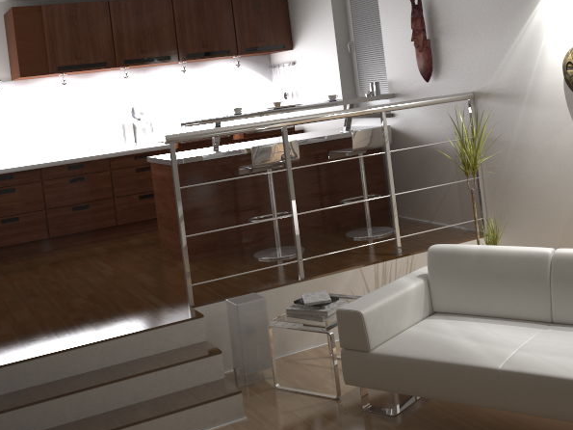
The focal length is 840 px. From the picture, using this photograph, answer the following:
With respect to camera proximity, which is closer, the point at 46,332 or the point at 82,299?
the point at 46,332

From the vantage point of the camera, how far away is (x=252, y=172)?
6537 mm

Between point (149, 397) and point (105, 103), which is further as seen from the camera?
point (105, 103)

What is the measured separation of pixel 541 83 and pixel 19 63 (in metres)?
4.64

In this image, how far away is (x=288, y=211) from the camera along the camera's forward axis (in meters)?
6.62

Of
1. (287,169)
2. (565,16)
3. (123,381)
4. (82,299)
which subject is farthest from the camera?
(82,299)

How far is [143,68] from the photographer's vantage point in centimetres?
865

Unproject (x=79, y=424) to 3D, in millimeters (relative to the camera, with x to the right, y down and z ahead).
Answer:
(-1036, 1033, 4515)

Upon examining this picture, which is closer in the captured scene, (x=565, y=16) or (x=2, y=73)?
(x=565, y=16)

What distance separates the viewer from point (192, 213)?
6.59 metres

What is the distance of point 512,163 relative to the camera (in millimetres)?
5804

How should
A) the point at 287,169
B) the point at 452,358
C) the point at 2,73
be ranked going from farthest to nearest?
the point at 2,73, the point at 287,169, the point at 452,358

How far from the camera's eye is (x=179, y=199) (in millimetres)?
5217

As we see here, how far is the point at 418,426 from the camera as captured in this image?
4295 millimetres

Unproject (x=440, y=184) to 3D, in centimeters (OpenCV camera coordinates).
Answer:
(122, -24, 666)

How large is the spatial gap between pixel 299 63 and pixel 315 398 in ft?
14.8

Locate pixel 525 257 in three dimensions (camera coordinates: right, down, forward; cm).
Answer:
(123, 22, 436)

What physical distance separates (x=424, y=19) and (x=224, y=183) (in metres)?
2.02

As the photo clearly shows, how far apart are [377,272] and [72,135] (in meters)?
3.82

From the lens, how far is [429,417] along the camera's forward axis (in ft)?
14.4

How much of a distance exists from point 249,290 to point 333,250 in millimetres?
1060

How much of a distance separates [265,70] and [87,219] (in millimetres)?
2587

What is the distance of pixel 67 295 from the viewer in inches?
237
